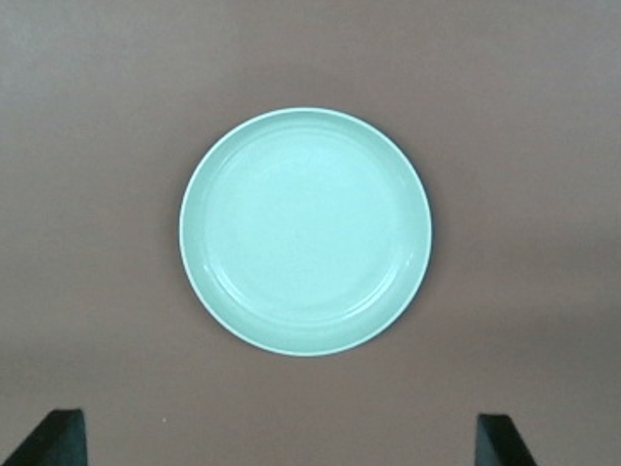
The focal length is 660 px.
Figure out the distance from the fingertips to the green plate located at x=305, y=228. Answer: 37.8 centimetres
